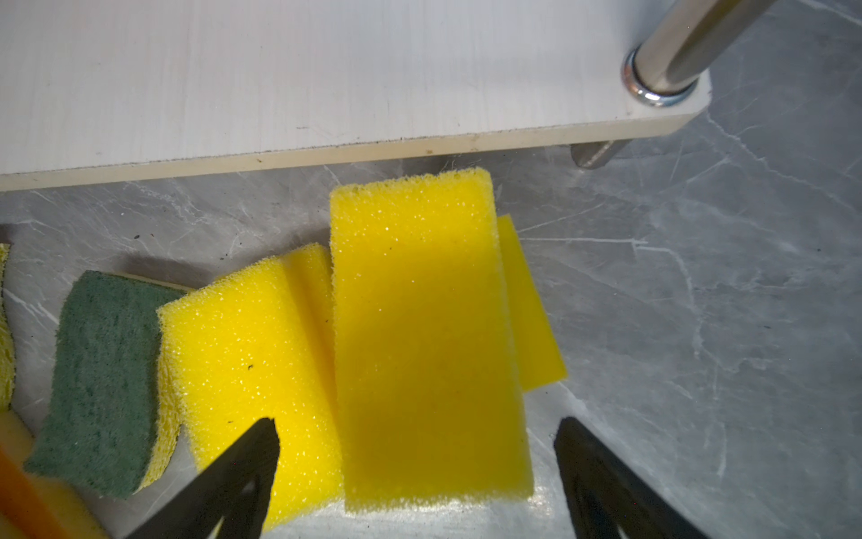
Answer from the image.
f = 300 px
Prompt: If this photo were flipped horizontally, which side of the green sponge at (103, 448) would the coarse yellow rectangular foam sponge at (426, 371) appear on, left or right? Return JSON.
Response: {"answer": "left"}

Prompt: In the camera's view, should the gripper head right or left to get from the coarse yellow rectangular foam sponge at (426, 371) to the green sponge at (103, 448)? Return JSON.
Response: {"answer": "left"}

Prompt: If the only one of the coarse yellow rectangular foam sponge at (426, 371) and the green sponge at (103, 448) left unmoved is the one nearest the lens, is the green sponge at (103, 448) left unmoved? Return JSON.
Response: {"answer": "no"}

